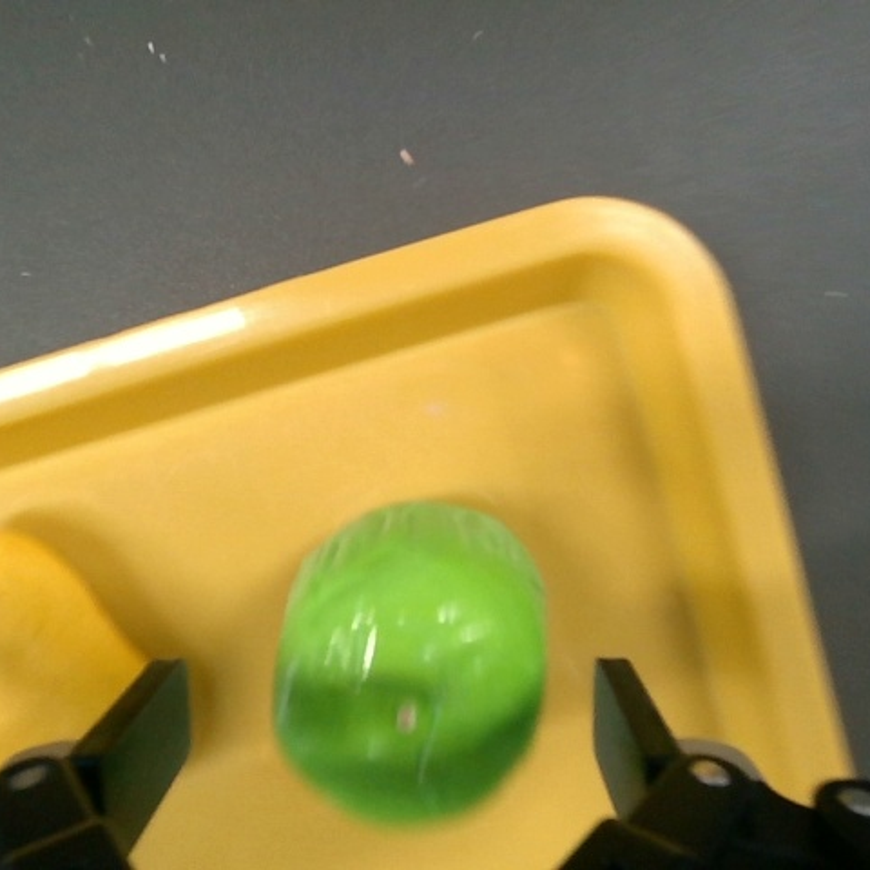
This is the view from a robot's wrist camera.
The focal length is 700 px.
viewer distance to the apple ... 150 millimeters
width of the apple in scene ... 62 millimeters
